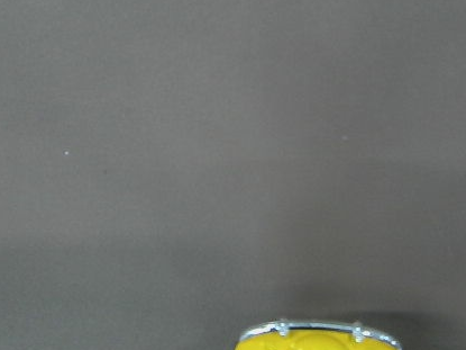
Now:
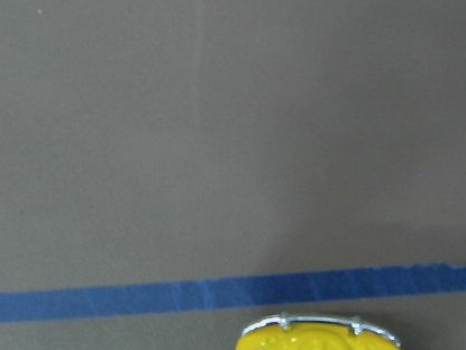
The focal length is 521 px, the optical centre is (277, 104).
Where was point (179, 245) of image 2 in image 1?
out of view
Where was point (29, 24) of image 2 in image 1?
out of view
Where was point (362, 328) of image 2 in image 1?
moved
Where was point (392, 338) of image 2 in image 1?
moved
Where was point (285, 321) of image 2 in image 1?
moved
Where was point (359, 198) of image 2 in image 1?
out of view
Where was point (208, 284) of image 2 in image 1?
out of view
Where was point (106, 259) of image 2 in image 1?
out of view
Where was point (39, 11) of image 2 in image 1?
out of view
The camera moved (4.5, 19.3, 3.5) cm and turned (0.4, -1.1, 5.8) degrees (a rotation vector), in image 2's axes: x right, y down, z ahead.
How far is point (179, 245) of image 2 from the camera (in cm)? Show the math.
Match in image 1: out of view, so can't triangulate
Depth by eye: about 16.1 cm
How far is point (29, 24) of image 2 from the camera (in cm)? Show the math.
Match in image 1: out of view, so can't triangulate
Depth by eye: about 15.3 cm
